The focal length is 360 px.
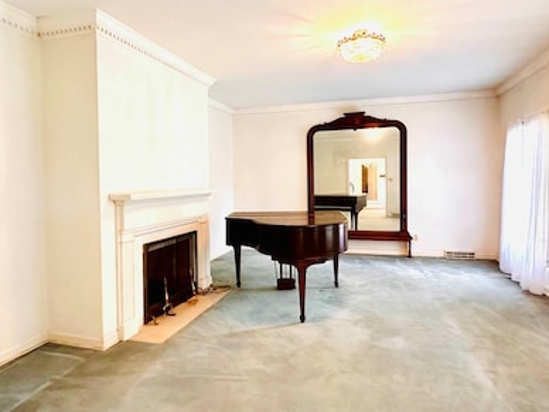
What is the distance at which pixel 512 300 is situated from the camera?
12.4 feet

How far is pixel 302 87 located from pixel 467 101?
2630mm

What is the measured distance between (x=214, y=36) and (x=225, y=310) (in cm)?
255

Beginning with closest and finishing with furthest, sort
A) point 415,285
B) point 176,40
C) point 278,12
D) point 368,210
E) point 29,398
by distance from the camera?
1. point 29,398
2. point 278,12
3. point 176,40
4. point 415,285
5. point 368,210

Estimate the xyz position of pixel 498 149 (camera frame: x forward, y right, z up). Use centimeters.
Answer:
(546, 336, 87)

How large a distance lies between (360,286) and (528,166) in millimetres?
2317

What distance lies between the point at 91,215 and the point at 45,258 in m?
0.56

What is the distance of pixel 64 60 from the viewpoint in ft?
8.96

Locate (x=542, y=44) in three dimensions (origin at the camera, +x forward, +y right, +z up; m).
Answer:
(3.47, 2.59, 1.58)

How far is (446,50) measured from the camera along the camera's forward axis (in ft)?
11.6

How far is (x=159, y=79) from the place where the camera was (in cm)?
340

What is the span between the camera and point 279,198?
21.3 feet

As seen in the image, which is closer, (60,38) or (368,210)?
(60,38)

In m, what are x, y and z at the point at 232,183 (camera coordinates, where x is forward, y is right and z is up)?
(6.68, -0.78, 0.45)

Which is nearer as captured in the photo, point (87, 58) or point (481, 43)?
point (87, 58)

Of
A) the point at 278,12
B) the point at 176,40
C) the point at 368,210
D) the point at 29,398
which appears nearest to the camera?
the point at 29,398

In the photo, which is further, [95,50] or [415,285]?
[415,285]

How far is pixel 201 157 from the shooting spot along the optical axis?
4.25 metres

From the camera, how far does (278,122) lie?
6380 mm

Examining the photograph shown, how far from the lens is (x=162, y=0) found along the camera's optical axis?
7.96ft

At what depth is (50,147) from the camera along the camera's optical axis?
2825 millimetres

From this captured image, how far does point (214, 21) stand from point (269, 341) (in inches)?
101

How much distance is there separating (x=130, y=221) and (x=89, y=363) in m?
1.07
